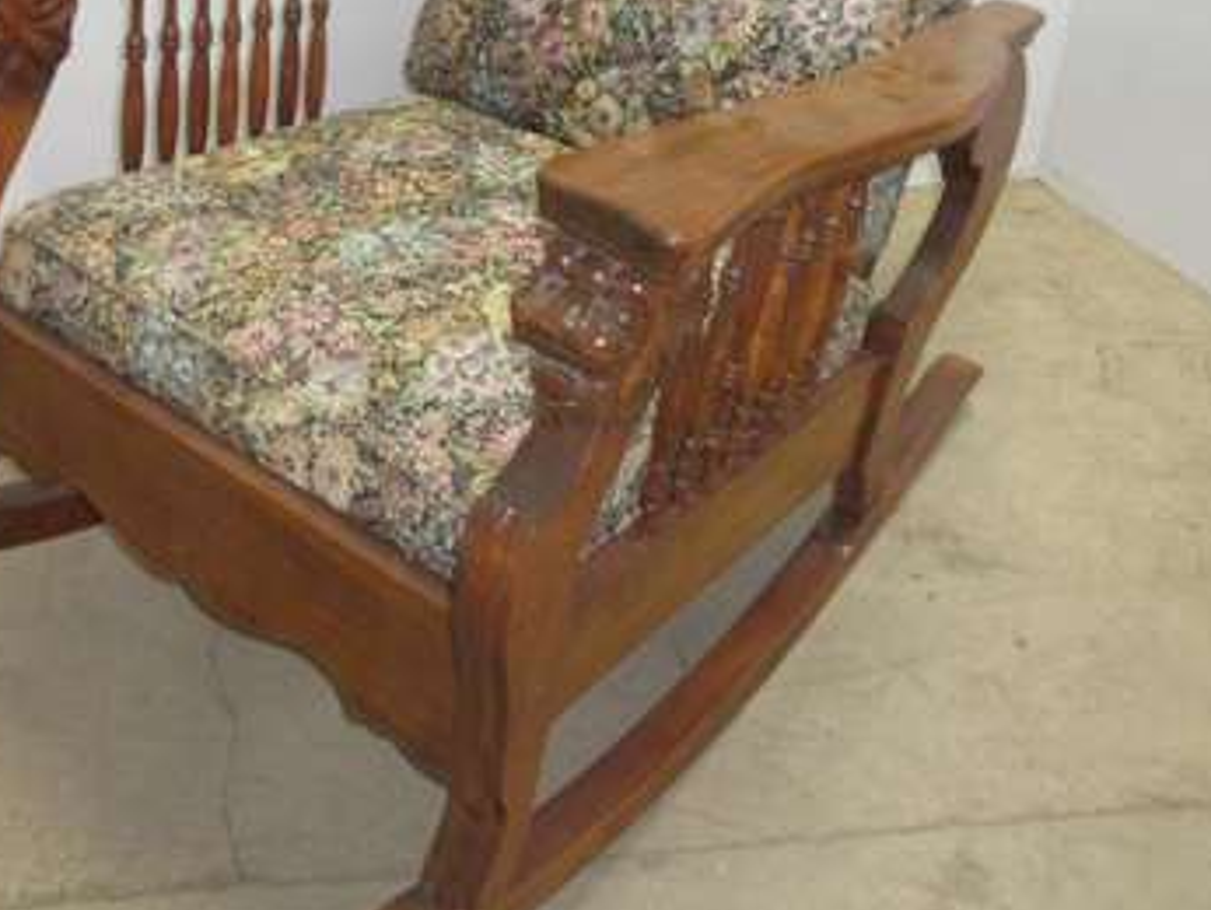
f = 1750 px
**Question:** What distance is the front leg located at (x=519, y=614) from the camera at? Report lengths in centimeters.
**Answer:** Close to 94.8 centimeters.

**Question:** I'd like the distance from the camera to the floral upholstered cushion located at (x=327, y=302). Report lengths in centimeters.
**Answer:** Looks like 111.7 centimeters.

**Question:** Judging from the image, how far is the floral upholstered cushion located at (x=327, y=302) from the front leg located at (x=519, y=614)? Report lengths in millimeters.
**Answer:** Looks like 261 millimeters.

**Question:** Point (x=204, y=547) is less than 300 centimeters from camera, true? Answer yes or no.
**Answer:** yes

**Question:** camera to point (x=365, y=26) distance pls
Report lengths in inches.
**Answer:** It's about 67.6 inches away.

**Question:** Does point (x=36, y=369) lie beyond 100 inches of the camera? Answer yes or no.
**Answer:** no

